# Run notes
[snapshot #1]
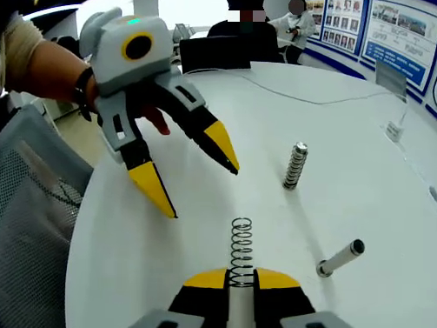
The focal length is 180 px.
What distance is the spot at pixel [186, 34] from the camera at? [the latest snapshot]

201.9 centimeters

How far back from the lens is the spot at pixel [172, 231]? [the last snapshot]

16.4 centimeters

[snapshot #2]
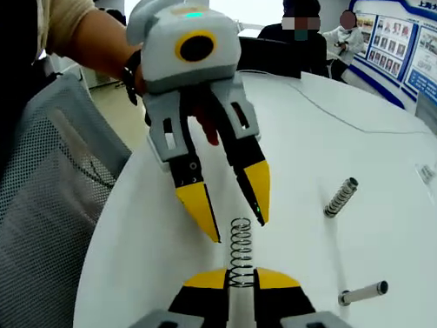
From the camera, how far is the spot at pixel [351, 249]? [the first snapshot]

8.6 centimeters

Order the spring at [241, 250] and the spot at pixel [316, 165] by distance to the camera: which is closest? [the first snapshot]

the spring at [241, 250]

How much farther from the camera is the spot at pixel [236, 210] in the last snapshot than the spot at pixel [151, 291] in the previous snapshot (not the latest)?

6.4 centimeters

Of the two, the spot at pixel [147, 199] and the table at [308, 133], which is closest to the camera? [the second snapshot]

the spot at pixel [147, 199]

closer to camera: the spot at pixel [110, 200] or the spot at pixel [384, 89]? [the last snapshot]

the spot at pixel [110, 200]

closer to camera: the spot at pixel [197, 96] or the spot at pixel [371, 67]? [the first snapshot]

the spot at pixel [197, 96]

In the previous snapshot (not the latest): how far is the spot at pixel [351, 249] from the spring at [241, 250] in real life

9.2 centimeters

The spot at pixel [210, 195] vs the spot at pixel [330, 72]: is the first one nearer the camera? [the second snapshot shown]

yep

